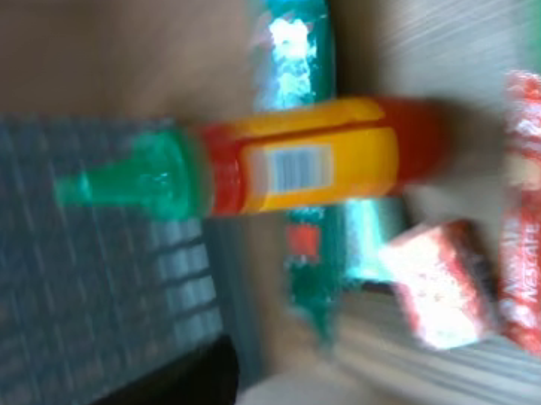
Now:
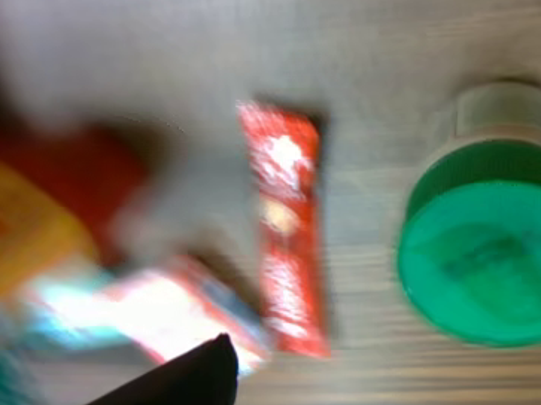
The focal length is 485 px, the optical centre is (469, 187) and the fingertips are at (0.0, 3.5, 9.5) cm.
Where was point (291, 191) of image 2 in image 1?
out of view
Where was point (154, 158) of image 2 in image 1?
[458, 135]
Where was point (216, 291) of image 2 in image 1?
[470, 256]
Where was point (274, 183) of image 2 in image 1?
[533, 139]
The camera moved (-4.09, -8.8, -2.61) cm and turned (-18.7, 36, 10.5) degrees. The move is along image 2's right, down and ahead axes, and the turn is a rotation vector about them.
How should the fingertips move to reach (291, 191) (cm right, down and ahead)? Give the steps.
Same point in image 1: out of view, so can't triangulate
Depth by eye ≈ 22.7 cm
Right of the camera = (x - centre x) * depth / focal length = (291 - 469) * 22.7 / 485 = -8.3 cm
Down from the camera = (y - centre y) * depth / focal length = (191 - 187) * 22.7 / 485 = 0.2 cm
From the fingertips = (right, down, depth) - fingertips = (-8.3, 0.2, 22.7) - (0.0, 3.5, 9.5) = (-8.3, -3.3, 13.2) cm
Between the fingers? no
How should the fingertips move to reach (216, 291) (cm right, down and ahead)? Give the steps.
Same point in image 1: (470, 256)
Lens distortion: small
Without the rotation = (470, 256) rotated by (18.7, -36, -10.5) degrees = (116, 121)
Shift in y = 121 - 291 = -170 px
Pixels from centre = 121 - 187 = -66 px
Depth = (focal length * move down - pixels from centre * move ahead) / shift = (485 * (-8.8) - (-66) * (-2.61)) / (-170) = (-4268 - 172.26) / (-170) = -4440.26 / (-170) = 26.1 cm
Right of the camera = (x - centre x) * depth / focal length = (216 - 469) * 26.1 / 485 = -13.6 cm
Down from the camera = (y - centre y) * depth / focal length = (291 - 187) * 26.1 / 485 = 5.6 cm
From the fingertips = (right, down, depth) - fingertips = (-13.6, 5.6, 26.1) - (0.0, 3.5, 9.5) = (-13.6, 2.1, 16.6) cm
Between the fingers? no
